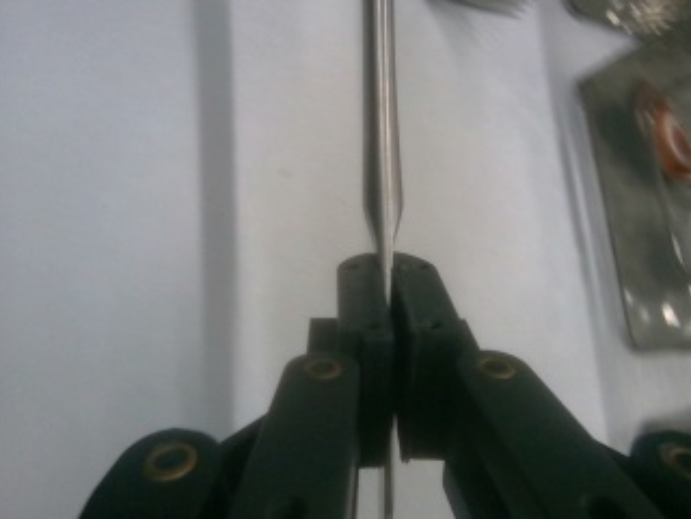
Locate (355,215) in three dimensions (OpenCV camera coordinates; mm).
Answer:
(4, -17, 176)

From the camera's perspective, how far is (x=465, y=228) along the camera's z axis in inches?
7.85

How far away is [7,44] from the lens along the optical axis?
13.3cm

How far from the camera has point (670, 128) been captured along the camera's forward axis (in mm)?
212

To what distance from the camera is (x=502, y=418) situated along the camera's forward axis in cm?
6.0

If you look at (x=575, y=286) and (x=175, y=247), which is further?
(x=575, y=286)

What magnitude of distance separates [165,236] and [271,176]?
0.136 feet

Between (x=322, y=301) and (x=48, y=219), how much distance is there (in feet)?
0.283

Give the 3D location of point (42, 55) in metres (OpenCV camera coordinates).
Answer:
(-0.090, -0.060, 0.137)

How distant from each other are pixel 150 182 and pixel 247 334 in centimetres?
5.6

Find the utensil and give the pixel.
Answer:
[383, 130]

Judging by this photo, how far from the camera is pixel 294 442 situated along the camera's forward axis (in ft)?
0.184

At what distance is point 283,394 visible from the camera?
0.065 m

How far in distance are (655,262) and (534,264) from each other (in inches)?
2.31

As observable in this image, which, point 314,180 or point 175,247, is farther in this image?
point 314,180

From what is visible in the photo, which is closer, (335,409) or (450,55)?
(335,409)

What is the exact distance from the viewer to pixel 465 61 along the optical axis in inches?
8.61

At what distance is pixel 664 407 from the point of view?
0.239 metres
